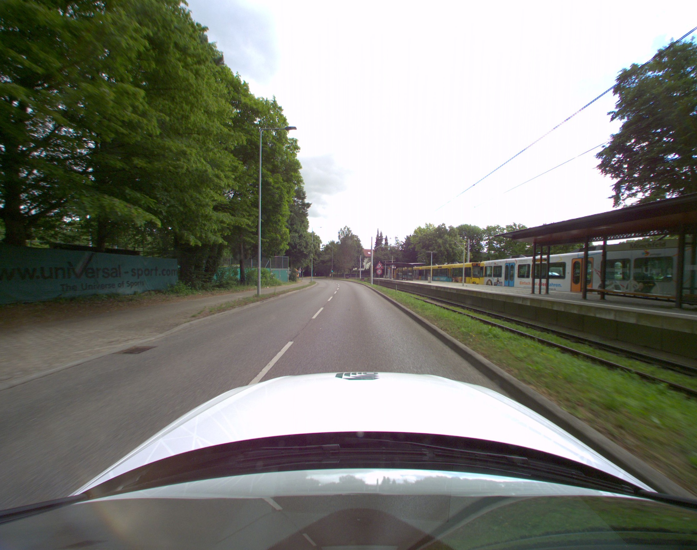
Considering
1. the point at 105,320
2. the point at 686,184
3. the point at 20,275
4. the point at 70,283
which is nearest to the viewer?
the point at 105,320

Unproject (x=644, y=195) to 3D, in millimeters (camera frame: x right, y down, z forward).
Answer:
(20694, -5463, 18551)

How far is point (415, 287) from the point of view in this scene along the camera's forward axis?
32.2 m

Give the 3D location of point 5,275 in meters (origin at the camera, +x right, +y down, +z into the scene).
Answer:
(-10.78, 0.06, 8.08)

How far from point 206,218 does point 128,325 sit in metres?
3.86

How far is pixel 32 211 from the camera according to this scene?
29.3ft

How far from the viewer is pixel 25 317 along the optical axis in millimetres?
7290

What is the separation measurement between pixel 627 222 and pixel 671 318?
12.7 feet

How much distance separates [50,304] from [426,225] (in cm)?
7696

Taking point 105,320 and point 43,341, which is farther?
point 105,320

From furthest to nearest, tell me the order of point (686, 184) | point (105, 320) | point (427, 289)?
point (427, 289), point (686, 184), point (105, 320)

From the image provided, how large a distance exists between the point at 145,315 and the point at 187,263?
13.7 meters

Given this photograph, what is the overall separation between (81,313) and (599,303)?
57.9 feet

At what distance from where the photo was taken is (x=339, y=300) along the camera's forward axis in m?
15.2

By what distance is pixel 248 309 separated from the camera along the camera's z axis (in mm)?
11598

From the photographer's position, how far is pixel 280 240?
22.0 meters

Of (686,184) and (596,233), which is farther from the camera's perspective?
(686,184)

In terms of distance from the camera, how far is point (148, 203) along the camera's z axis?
276 inches

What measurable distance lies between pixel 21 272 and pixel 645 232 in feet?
69.7

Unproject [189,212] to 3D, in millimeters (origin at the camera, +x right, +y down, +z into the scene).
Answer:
(-5426, -2014, 8659)

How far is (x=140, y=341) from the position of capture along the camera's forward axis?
6.01 m

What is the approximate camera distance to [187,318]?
8.47m

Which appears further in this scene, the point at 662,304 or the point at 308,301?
the point at 308,301
